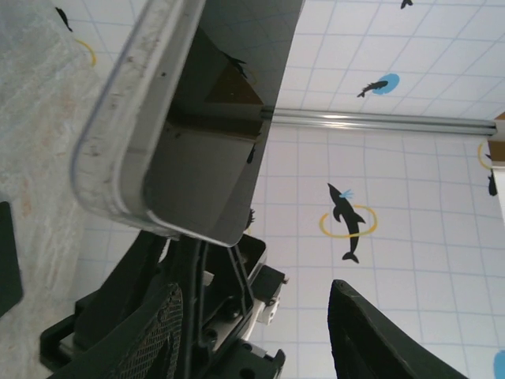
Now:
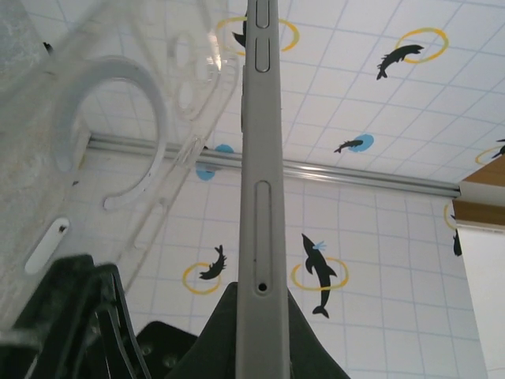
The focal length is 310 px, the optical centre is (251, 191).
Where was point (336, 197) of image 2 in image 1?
[361, 145]
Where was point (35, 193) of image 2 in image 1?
[68, 159]
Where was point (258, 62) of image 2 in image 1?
moved
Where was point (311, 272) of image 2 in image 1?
[339, 220]
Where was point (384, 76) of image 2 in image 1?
[409, 3]
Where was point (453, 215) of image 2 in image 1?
[488, 155]
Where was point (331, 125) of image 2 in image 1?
[353, 66]
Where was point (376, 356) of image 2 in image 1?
[408, 296]
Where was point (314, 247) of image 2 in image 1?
[341, 196]
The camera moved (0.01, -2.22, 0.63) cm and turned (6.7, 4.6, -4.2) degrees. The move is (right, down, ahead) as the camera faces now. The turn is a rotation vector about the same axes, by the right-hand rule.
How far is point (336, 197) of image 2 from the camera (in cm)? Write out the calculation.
Same point in image 1: (361, 145)
Lens distortion: small
Corrected for the turn = (361, 145) rotated by (-6.7, -4.6, 4.2) degrees = (335, 189)
Shift in y = 189 - 197 = -8 px, too small to triangulate
Depth ≈ 79.4 cm
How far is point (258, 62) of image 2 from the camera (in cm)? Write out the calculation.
Same point in image 1: it moved, so can't triangulate
Depth ≈ 10.1 cm
